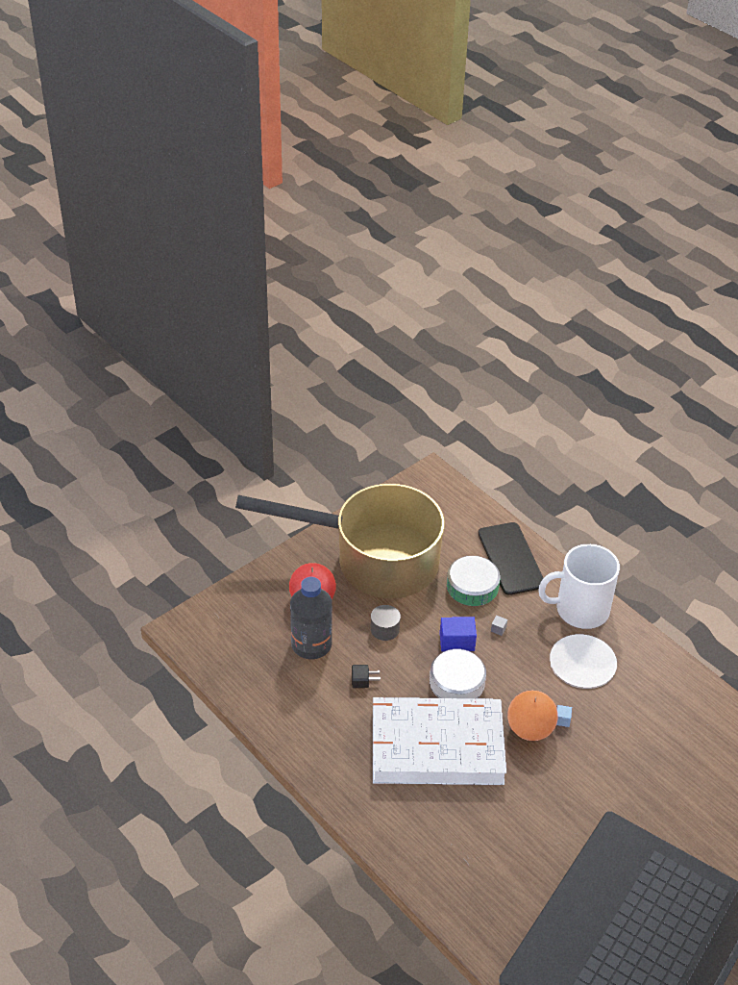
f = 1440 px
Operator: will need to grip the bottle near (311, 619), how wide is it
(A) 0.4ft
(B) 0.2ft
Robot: B
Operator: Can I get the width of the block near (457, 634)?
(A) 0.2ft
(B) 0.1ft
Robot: A
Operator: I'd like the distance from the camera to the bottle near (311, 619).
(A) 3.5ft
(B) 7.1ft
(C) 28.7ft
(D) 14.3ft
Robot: B
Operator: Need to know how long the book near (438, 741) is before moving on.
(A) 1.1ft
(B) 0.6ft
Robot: B
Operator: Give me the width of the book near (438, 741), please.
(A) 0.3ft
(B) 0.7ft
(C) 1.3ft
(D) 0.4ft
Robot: D
